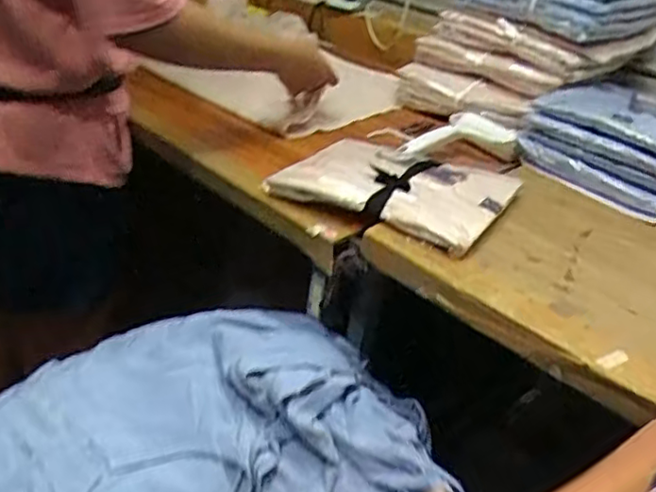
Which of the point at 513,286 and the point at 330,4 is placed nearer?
the point at 513,286

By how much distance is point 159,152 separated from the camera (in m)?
0.99

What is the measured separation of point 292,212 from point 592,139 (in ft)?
1.41

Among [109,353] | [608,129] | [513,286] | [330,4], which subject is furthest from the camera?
[330,4]

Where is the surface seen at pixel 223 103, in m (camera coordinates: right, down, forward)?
(-0.159, -0.217, 0.969)

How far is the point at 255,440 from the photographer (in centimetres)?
62.4

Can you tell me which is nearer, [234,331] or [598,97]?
[234,331]

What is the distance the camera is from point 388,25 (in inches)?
54.38

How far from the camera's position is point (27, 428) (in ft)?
2.08

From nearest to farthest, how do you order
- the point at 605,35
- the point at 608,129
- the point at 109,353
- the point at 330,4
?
the point at 109,353 < the point at 608,129 < the point at 605,35 < the point at 330,4

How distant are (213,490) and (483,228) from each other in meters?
0.39

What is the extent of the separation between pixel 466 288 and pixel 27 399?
0.47m

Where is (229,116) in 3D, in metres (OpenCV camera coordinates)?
(-0.153, -0.201, 0.992)

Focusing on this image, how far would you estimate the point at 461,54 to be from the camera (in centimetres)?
106.7

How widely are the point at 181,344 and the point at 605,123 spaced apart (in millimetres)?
622

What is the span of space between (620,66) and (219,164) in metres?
0.66

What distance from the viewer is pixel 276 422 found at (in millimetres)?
644

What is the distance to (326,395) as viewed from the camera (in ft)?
2.11

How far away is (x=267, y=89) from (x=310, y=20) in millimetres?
503

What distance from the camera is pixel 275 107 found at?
1.03 meters

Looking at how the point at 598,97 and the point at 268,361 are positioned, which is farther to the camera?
the point at 598,97

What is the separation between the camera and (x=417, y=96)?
3.589ft

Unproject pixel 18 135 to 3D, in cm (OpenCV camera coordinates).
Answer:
(-37.1, -13.2, 75.3)
